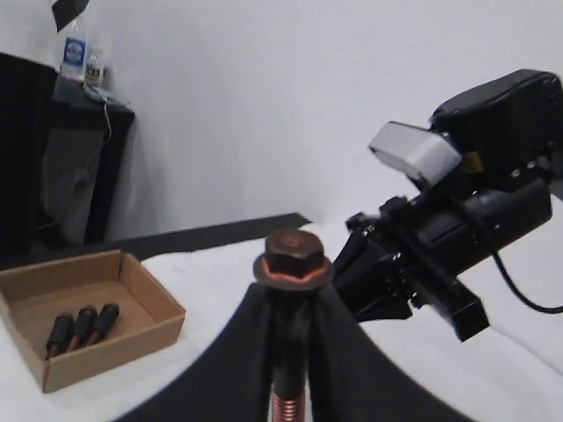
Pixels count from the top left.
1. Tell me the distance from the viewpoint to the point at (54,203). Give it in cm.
approx. 185.9 centimetres
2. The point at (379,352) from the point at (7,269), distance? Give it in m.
approx. 0.595 metres
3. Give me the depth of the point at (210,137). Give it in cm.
approx. 117.4 centimetres
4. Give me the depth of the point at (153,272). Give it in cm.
approx. 64.0 centimetres
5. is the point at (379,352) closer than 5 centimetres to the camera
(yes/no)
no
